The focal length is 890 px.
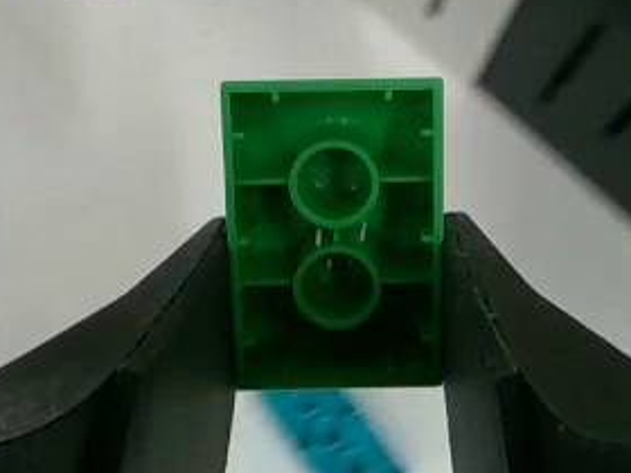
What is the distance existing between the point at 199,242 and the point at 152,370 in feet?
0.145

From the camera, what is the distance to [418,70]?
17.03 inches

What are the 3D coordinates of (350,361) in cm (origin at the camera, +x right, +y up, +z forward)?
(0.6, -1.9, 14.3)

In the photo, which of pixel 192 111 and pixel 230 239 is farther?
pixel 192 111

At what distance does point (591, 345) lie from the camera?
91 millimetres

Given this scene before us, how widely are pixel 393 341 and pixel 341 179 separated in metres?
0.027

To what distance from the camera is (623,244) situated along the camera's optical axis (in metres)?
0.419

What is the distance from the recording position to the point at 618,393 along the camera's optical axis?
76 millimetres

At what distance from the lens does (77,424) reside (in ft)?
0.242

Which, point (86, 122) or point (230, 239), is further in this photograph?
point (86, 122)

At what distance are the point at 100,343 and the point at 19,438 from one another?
1.17 inches

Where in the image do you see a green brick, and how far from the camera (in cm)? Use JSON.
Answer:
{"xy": [334, 228], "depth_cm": 13.2}

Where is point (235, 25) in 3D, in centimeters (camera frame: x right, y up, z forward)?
(-4.0, 10.5, 43.7)

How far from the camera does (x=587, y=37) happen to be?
1.060ft

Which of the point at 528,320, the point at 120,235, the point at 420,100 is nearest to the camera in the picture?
the point at 528,320

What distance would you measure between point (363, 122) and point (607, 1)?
20.9 cm

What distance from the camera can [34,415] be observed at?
0.247 ft

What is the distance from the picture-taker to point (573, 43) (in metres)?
0.334
